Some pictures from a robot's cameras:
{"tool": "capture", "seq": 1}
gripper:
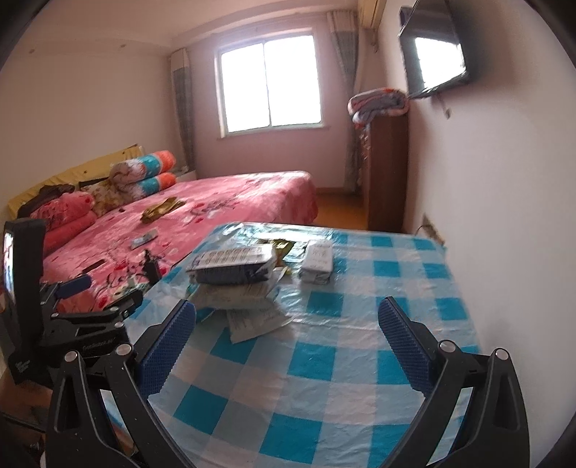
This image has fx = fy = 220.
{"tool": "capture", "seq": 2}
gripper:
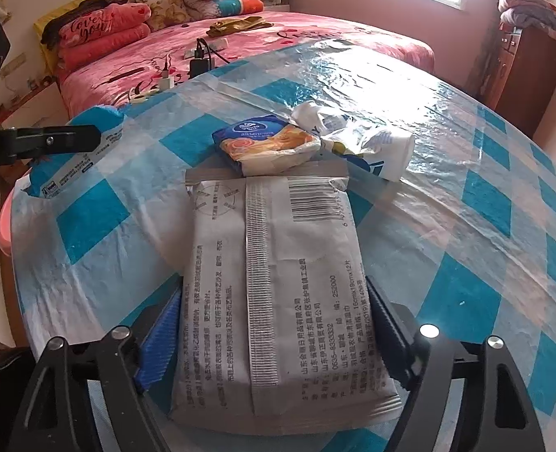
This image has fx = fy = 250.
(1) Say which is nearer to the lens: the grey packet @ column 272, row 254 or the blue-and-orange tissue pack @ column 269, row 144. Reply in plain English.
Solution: Closer: the grey packet
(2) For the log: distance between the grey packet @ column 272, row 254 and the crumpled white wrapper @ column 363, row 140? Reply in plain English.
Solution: It's about 0.3 ft.
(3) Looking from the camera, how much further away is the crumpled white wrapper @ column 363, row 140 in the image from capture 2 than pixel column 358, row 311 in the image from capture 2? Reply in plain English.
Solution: My estimate is 0.2 ft.
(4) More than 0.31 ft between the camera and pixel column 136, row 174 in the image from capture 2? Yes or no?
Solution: Yes
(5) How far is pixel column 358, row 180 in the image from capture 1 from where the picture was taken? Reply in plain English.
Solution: Somewhere near 8.4 ft.
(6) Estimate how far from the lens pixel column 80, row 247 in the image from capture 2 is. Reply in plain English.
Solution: 0.4 ft.
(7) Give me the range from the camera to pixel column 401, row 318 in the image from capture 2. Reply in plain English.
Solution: 0.3 ft.
